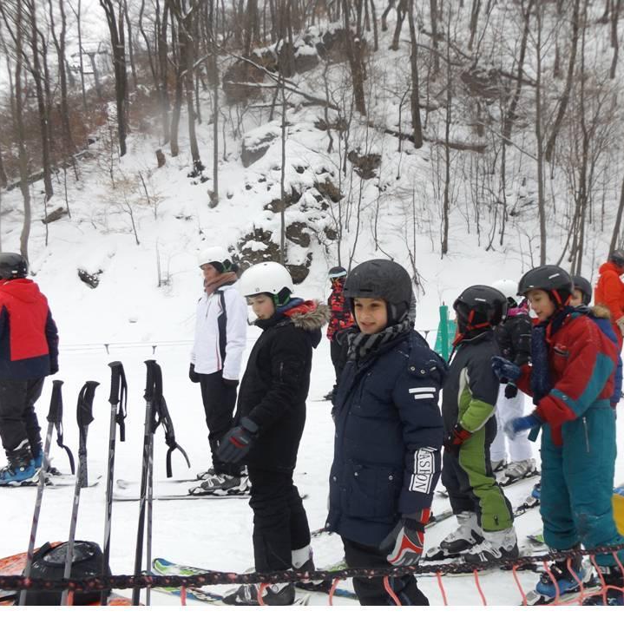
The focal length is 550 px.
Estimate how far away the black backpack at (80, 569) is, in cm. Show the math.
Edges: (29, 573), (102, 573)
True span ≈ 30.2 cm
Apparent span = 102 - 29 = 73 px
Depth = focal length * true span / apparent span = 550 * 30.2 / 73 = 227.5 cm
